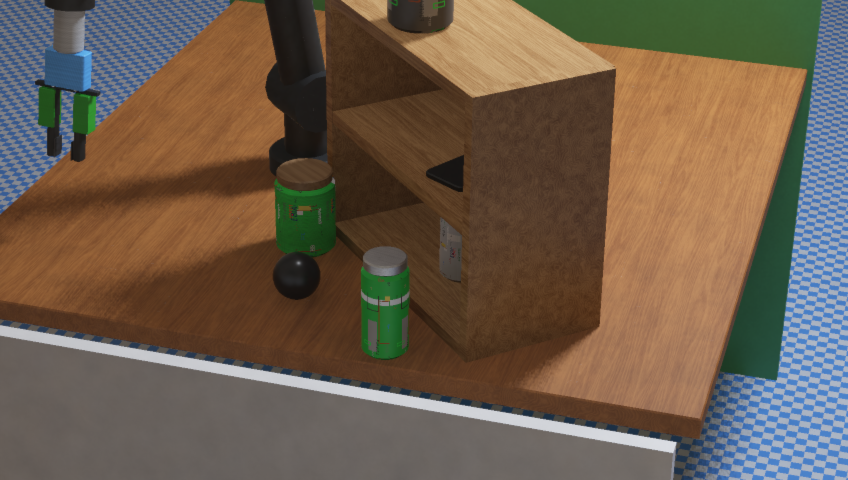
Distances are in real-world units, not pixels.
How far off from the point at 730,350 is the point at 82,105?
4.809 feet

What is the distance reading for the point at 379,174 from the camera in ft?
8.73

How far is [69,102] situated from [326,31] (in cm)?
221.7

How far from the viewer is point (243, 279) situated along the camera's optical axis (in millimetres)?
2547

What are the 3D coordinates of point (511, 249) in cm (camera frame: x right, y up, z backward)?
(10.9, -1.2, -231.8)

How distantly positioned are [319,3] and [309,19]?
0.74 m

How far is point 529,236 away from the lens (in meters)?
2.32

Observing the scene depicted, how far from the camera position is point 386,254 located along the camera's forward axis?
7.636 ft

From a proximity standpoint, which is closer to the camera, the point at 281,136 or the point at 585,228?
the point at 585,228

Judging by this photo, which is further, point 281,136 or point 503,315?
point 281,136

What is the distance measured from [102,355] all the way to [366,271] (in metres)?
0.40

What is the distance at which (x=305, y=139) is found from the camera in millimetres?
2794

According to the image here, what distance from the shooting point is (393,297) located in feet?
7.61

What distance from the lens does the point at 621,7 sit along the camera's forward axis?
3271mm

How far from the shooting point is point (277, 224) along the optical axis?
259.9cm

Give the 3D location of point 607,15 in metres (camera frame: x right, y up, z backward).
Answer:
(0.324, 0.396, -3.286)

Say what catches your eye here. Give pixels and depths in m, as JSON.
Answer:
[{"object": "jar", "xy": [385, 303], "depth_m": 2.321}]

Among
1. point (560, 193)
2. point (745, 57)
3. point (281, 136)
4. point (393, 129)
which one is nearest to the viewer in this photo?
point (560, 193)
